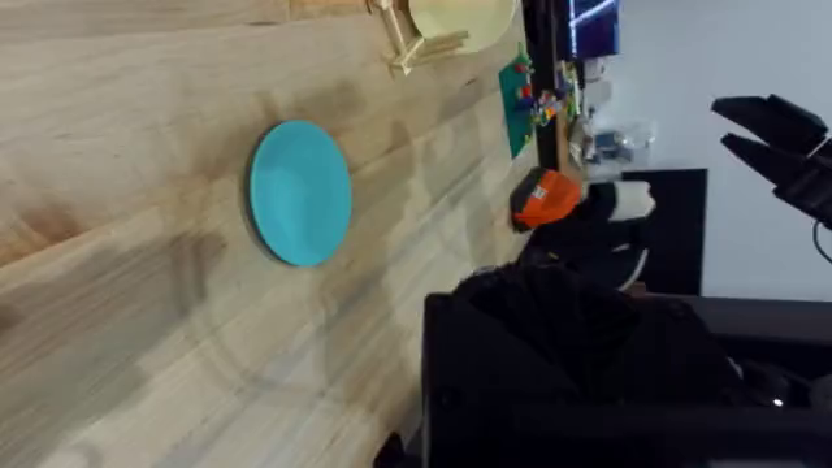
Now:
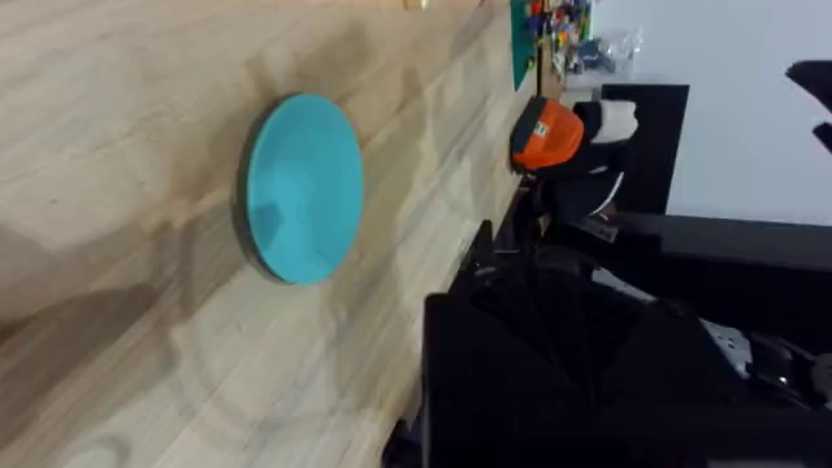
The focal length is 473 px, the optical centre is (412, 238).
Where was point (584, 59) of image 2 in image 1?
[602, 150]
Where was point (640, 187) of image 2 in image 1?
[669, 271]
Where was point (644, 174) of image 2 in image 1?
[672, 258]
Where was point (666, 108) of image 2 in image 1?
[686, 191]
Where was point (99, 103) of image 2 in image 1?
[152, 101]
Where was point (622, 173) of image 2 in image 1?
[645, 250]
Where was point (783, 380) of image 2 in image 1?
[778, 403]
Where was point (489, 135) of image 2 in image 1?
[486, 192]
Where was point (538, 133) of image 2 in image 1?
[537, 195]
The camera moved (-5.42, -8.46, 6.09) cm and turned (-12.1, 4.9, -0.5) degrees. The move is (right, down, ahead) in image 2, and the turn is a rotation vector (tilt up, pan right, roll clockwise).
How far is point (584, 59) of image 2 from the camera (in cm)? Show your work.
Match in image 1: (602, 150)
Lens distortion: small
With the camera's turn undone = (602, 150) rotated by (12.1, -4.9, 0.5) degrees = (568, 47)
Disparity in x = 568 - 584 = -16 px
Pixels from centre = 568 - 412 = 156 px
Depth = (focal length · move right - pixels from centre · move ahead) / disparity = (473 · (-5.42) - 156 · 6.09) / (-16) = (-2563.66 - 950.04) / (-16) = -3513.7 / (-16) = 219.6 cm
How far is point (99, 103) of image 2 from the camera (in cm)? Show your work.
Match in image 1: (152, 101)
Lens distortion: small
With the camera's turn undone = (152, 101) rotated by (12.1, -4.9, 0.5) degrees = (70, -31)
Disparity in y = -31 - 103 = -134 px
Pixels from centre = -31 - 238 = -269 px
Depth = (focal length · move down - pixels from centre · move ahead) / disparity = (473 · (-8.46) - (-269) · 6.09) / (-134) = (-4001.58 - (-1638.21)) / (-134) = -2363.37 / (-134) = 17.6 cm
